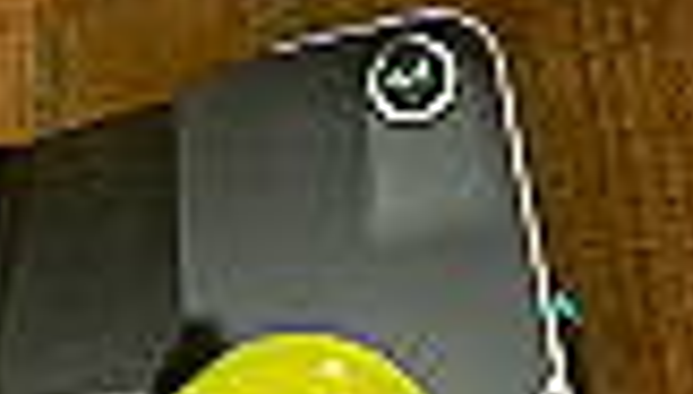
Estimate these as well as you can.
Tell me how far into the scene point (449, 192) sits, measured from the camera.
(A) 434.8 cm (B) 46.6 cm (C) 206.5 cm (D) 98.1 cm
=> (B) 46.6 cm
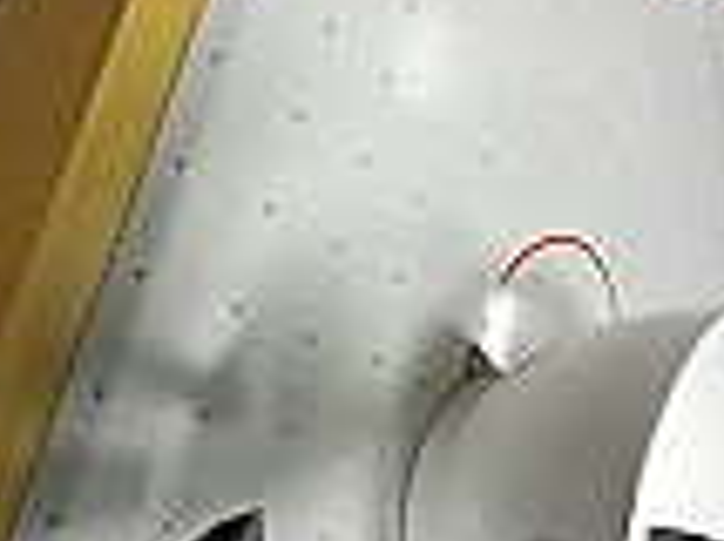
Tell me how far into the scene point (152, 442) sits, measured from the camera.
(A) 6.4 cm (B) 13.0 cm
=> (B) 13.0 cm
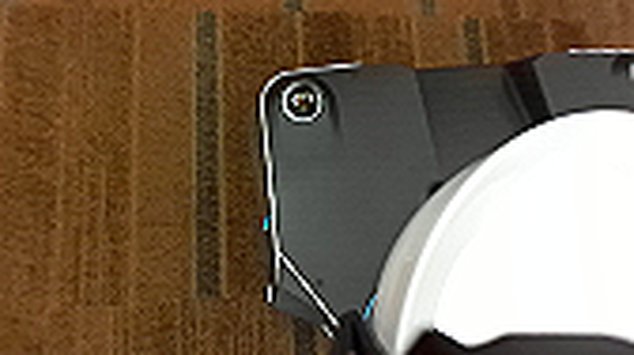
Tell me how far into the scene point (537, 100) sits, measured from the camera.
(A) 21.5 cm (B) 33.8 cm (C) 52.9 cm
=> (C) 52.9 cm
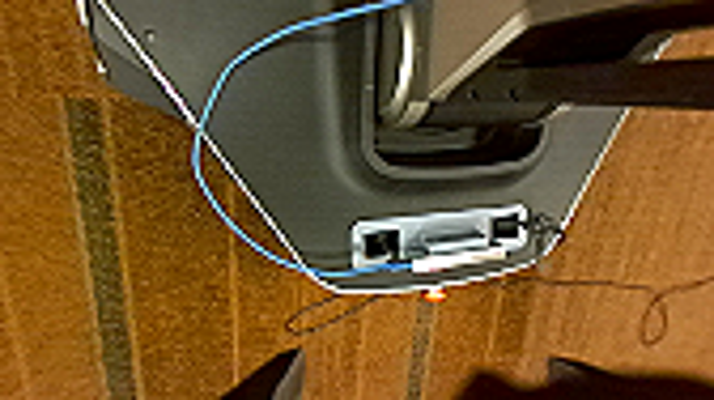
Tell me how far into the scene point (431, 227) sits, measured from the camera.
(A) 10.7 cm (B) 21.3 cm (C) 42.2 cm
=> (C) 42.2 cm
